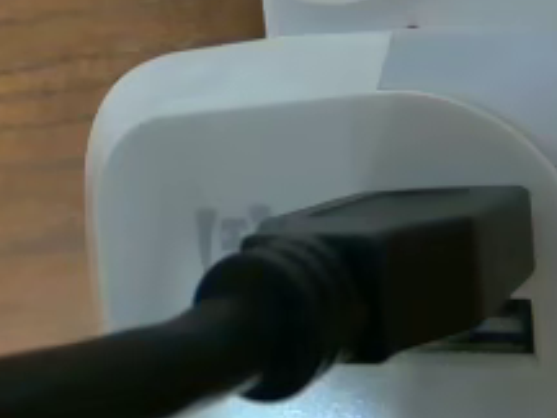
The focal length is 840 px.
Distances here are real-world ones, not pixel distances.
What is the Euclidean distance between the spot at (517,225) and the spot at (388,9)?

0.049 metres

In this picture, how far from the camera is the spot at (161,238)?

0.091 metres

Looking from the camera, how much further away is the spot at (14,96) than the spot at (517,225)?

0.099 metres

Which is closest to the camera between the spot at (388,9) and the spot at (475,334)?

the spot at (475,334)

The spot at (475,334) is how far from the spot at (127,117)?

0.043 metres

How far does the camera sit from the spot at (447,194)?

0.070 metres

